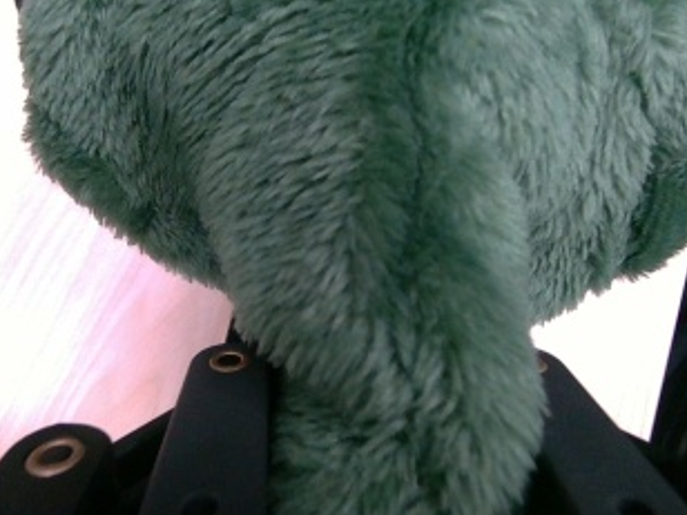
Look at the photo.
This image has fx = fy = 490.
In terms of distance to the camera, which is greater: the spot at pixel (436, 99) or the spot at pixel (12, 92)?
the spot at pixel (12, 92)
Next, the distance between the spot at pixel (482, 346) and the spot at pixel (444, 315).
0.6 centimetres
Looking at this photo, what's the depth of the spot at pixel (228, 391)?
7.1 centimetres
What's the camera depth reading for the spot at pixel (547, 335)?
25.6 centimetres
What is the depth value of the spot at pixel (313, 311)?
6.9 centimetres
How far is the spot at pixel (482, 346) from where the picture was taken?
6.5 centimetres
